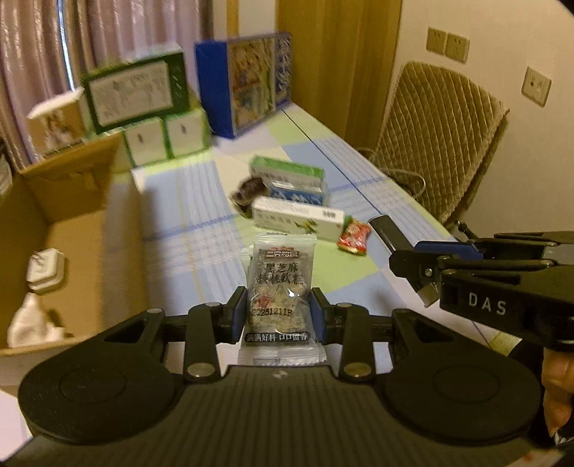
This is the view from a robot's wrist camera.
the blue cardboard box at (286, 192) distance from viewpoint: 38.0cm
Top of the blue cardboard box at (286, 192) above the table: 4.9cm
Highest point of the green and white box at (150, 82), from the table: 22.9cm
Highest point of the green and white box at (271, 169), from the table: 5.7cm
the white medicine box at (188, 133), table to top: 8.7cm
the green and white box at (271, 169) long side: 11.7cm
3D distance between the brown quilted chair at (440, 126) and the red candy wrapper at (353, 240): 64.9cm
